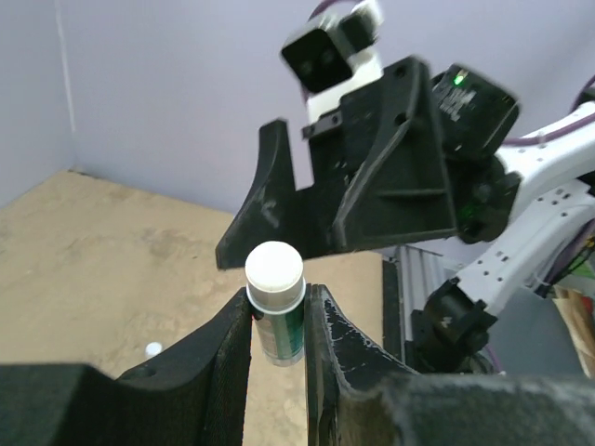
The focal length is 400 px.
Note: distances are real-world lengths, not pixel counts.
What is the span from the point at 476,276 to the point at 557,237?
108mm

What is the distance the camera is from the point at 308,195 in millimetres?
274

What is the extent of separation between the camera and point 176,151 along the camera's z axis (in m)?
0.840

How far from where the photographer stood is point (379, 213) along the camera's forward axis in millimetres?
182

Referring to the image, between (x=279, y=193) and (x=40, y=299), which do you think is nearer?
(x=279, y=193)

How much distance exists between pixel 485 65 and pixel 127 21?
24.63 inches

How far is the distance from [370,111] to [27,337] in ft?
1.759

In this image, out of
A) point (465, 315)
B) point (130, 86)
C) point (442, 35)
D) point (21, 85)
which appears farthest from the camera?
point (130, 86)

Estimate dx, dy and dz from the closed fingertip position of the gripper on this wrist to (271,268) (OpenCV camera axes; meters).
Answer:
(-0.003, -0.012, -0.029)

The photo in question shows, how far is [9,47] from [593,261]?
1.284 meters

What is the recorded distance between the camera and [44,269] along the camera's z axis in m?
0.624

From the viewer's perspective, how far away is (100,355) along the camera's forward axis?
526 millimetres

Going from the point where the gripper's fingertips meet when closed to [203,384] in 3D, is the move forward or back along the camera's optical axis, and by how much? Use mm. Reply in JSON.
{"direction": "back", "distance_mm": 80}

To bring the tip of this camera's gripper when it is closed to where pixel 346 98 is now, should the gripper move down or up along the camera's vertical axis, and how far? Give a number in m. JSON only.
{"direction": "up", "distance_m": 0.106}

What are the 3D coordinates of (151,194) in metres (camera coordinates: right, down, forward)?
(-0.310, -0.060, 0.852)

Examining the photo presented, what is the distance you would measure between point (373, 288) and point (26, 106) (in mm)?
713

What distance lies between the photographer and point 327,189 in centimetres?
26.4

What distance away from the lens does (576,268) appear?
84.4 centimetres

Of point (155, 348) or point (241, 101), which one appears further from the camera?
point (241, 101)

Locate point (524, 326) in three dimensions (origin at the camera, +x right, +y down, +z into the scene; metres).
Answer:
(0.418, 0.190, 0.717)

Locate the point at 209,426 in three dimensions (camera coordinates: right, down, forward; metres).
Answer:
(-0.016, 0.037, 0.073)

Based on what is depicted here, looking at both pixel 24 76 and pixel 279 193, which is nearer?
pixel 279 193

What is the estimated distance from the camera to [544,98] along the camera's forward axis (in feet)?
2.141

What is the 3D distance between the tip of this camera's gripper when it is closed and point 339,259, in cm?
65.5

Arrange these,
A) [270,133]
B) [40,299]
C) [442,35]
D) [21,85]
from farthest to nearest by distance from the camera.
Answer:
1. [21,85]
2. [442,35]
3. [40,299]
4. [270,133]

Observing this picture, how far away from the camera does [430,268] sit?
817 millimetres

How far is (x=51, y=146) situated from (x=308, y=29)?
751 millimetres
